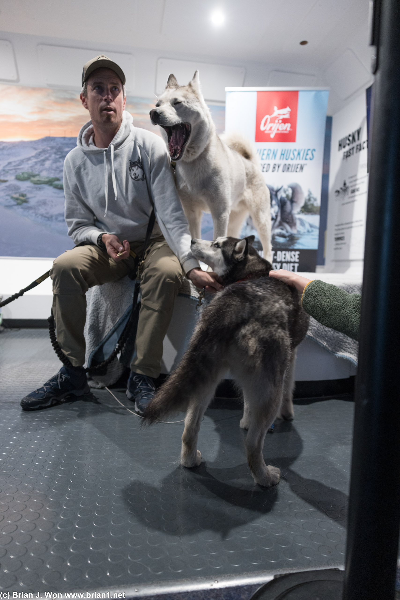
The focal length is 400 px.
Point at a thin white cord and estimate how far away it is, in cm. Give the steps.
Location: (140, 415)
Edge pixels: (104, 386), (182, 422)
Span in pixels = √((182 − 104)² + (422 − 386)²) = 86 px
Physical span ≈ 29.7 cm
Distance from the camera = focal length × physical span ÷ span in pixels = 400 × 29.7 ÷ 86 = 138.1 cm
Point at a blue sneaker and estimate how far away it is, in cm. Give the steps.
Location: (57, 389)
Edge pixels: (22, 407), (86, 375)
Span in pixels = √((86 − 22)² + (407 − 375)²) = 72 px
Physical span ≈ 27.0 cm
Distance from the camera = focal length × physical span ÷ span in pixels = 400 × 27.0 ÷ 72 = 150.0 cm
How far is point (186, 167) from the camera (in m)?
1.547
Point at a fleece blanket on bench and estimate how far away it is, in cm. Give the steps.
Location: (120, 307)
Edge pixels: (87, 324), (355, 343)
Span in pixels = √((355 − 87)² + (343 − 324)²) = 269 px
Physical span ≈ 113.1 cm
Distance from the camera = focal length × physical span ÷ span in pixels = 400 × 113.1 ÷ 269 = 168.2 cm
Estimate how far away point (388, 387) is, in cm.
56.8
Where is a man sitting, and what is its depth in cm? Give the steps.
Location: (114, 216)
Edge pixels: (122, 70), (136, 408)
Span in pixels = √((136 − 122)² + (408 − 70)²) = 338 px
Physical span ≈ 135.8 cm
Distance from the camera = focal length × physical span ÷ span in pixels = 400 × 135.8 ÷ 338 = 160.7 cm
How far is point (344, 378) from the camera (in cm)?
170.5
